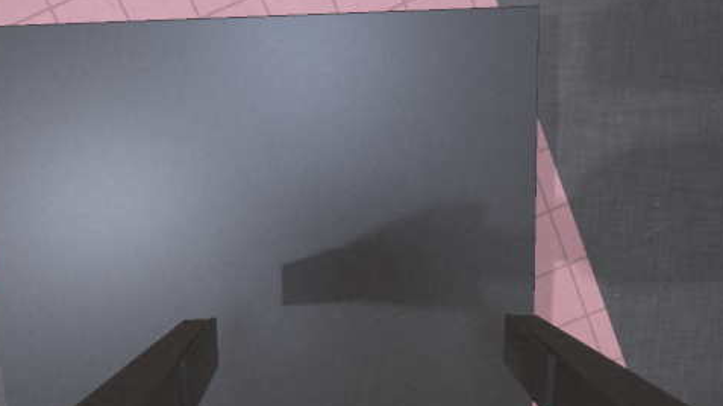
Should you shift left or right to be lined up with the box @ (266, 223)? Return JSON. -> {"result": "left"}
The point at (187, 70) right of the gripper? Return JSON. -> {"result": false}
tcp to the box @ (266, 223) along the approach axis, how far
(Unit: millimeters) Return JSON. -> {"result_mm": 43}
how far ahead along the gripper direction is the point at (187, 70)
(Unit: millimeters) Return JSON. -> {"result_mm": 43}
